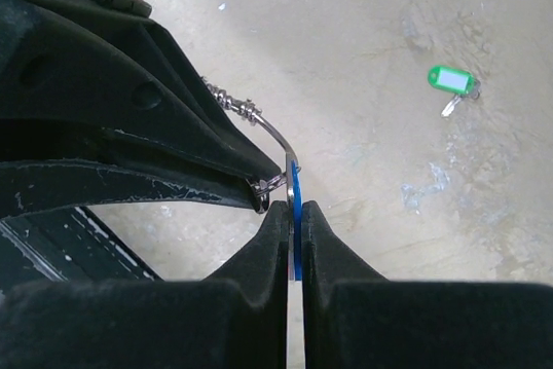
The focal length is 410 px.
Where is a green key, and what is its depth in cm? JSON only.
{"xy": [449, 79], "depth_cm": 41.2}
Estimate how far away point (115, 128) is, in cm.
10.4
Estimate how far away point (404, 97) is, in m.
0.41
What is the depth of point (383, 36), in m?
0.41
